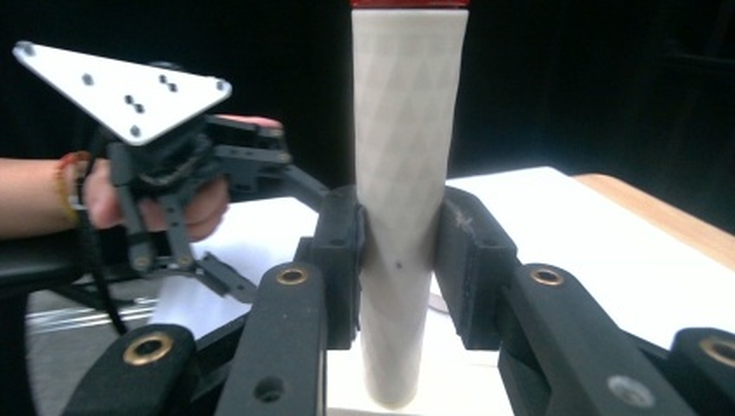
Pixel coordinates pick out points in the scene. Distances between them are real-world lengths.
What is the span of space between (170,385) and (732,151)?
1506mm

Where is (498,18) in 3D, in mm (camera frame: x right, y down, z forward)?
(387, -558, 1102)

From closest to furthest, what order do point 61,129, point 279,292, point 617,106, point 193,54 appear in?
point 279,292
point 193,54
point 61,129
point 617,106

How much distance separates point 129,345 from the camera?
0.06 m

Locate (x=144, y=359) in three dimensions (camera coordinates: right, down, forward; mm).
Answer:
(-33, 22, 55)

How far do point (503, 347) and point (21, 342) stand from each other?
0.44m

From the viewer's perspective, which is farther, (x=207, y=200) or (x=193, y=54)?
(x=193, y=54)

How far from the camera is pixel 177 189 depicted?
235mm

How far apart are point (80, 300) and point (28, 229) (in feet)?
3.92

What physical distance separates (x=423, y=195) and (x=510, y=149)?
1364 mm

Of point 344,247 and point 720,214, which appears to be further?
point 720,214

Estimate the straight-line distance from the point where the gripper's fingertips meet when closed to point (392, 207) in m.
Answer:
0.02

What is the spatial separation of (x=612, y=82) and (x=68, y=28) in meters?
1.53

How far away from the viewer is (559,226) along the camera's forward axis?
1.324 ft

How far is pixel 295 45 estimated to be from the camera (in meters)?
0.91

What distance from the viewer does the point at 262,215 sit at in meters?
0.43

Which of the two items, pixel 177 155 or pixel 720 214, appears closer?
pixel 177 155

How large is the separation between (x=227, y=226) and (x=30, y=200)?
0.17 metres

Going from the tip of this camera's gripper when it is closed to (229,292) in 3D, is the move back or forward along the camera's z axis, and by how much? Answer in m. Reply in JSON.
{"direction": "forward", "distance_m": 0.107}

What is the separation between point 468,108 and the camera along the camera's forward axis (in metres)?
1.22

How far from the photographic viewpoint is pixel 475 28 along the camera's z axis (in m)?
1.10

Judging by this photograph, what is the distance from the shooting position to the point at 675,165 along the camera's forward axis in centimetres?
119.5

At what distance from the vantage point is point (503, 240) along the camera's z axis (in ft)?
0.25

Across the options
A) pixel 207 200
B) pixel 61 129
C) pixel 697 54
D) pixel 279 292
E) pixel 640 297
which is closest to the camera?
pixel 279 292

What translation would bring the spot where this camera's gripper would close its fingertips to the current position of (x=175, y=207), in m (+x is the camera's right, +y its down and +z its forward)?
(-0.124, -0.007, 0.115)

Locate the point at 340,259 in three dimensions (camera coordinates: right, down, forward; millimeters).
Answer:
(-5, 10, 76)

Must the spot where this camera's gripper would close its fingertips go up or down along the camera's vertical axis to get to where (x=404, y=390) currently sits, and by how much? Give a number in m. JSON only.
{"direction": "down", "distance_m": 0.056}
